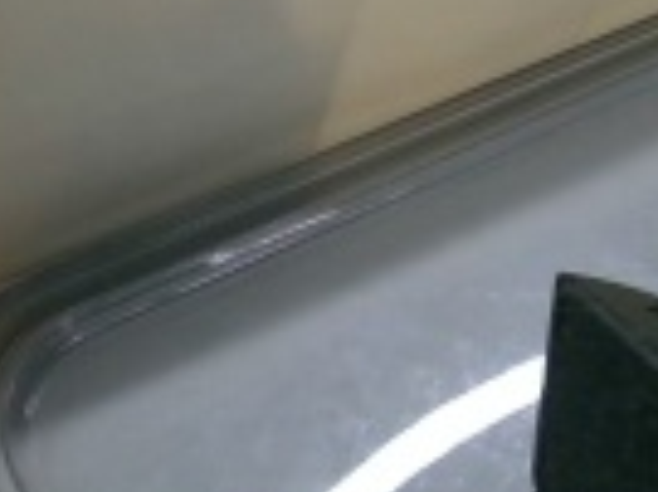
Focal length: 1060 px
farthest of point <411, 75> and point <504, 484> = point <411, 75>
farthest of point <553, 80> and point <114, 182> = point <553, 80>
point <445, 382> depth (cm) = 15.2
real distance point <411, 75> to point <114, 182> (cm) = 5.3
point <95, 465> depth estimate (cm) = 13.3
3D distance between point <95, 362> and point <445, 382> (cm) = 4.9
